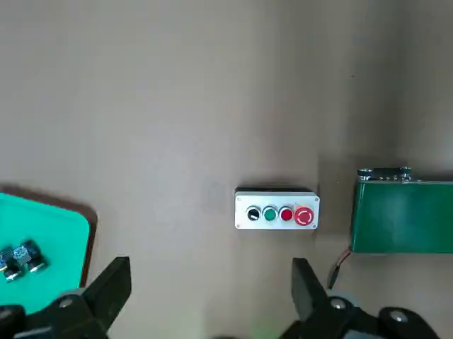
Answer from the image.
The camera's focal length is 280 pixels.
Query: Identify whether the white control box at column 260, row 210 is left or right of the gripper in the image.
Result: right
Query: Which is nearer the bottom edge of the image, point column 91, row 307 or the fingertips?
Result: point column 91, row 307
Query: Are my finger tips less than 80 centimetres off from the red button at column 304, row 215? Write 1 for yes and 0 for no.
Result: 1
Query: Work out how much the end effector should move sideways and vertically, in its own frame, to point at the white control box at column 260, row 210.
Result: right: 6.7 centimetres, down: 7.4 centimetres
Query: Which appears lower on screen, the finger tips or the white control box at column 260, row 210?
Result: the finger tips
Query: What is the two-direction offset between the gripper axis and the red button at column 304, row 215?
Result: right: 15.4 centimetres, down: 8.2 centimetres
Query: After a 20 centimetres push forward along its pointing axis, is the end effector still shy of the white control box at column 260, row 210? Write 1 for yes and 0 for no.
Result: 1
